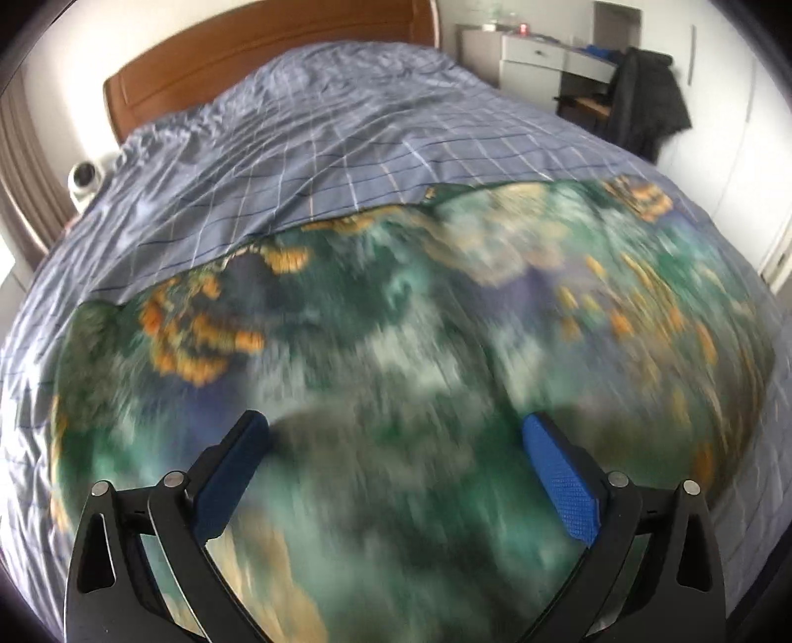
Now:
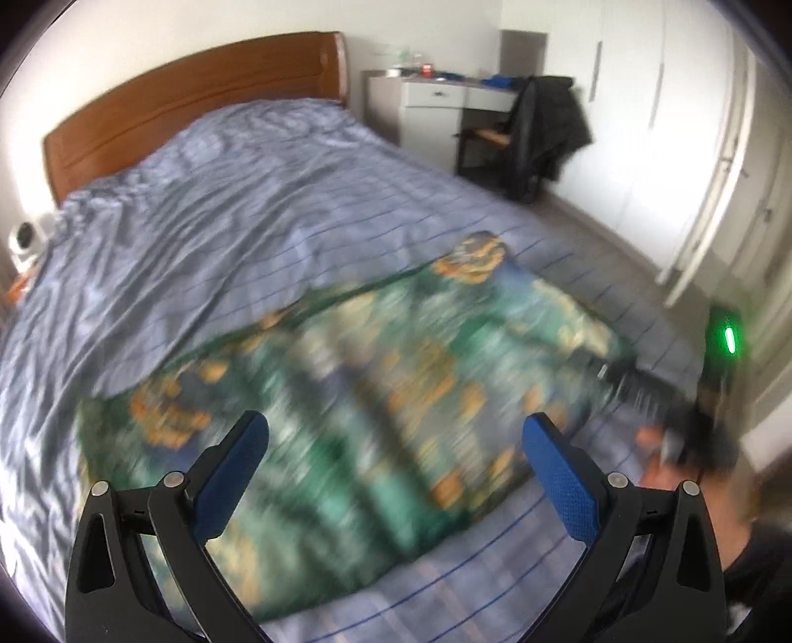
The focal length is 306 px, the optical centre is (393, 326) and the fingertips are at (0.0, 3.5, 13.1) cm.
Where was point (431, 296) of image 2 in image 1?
[610, 211]
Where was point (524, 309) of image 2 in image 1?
[707, 257]
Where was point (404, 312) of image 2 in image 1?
[590, 216]
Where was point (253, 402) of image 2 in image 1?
[357, 309]
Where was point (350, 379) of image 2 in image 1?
[534, 285]
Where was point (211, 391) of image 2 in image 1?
[275, 296]
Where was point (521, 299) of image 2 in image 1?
[701, 247]
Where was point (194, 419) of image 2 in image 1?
[233, 342]
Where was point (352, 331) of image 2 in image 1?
[524, 225]
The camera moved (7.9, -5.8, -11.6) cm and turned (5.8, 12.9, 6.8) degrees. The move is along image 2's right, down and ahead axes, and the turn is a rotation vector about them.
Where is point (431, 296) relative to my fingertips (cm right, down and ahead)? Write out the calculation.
Same point in image 1: (610, 211)
Lens distortion: too large to triangulate
Estimated depth: about 35.4 cm
Right of the camera = (x - centre x) * depth / focal length = (431 - 393) * 35.4 / 306 = 4.4 cm
Down from the camera = (y - centre y) * depth / focal length = (296 - 326) * 35.4 / 306 = -3.5 cm
From the fingertips = (right, down, depth) - fingertips = (4.4, -3.5, 35.4) - (0.0, 3.5, 13.1) = (4.4, -7.0, 22.3) cm
Between the fingers? no
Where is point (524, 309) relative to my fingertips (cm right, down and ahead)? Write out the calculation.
Same point in image 1: (707, 257)
Lens distortion: too large to triangulate
Estimated depth: about 32.3 cm
Right of the camera: about 14.7 cm
Down from the camera: about -1.9 cm
From the fingertips = (right, down, depth) - fingertips = (14.7, -1.9, 32.3) - (0.0, 3.5, 13.1) = (14.7, -5.4, 19.2) cm
Between the fingers? no
